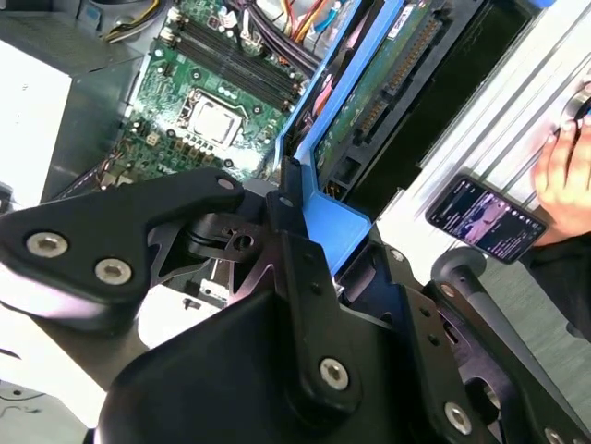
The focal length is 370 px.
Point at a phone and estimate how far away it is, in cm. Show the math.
Location: (471, 212)
Endpoints: (471, 246), (500, 195)
Size in the image = √((500 − 471)² + (246 − 195)²) = 59 px
Real size ≈ 8.0 cm
Distance = focal length × real size / size in the image = 370 × 8.0 / 59 = 50.2 cm
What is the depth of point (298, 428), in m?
0.06
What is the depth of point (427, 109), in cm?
12.1
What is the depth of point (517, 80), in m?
0.42
